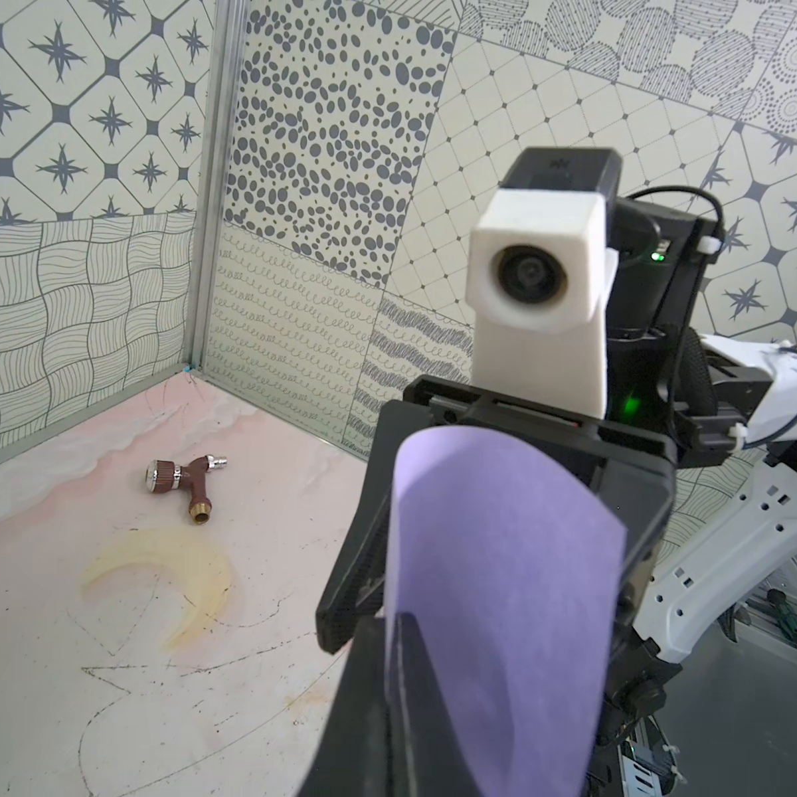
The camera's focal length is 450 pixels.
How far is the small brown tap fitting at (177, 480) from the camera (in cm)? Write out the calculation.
Actual size ≈ 7.5 cm
Endpoints: (147, 470), (205, 489)
Size in pixels = √((205 − 147)² + (489 − 470)²) = 61 px
Depth = focal length × actual size / size in pixels = 450 × 7.5 / 61 = 55.3 cm
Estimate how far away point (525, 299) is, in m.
0.129
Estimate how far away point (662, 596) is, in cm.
43.5
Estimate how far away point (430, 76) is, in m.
0.617
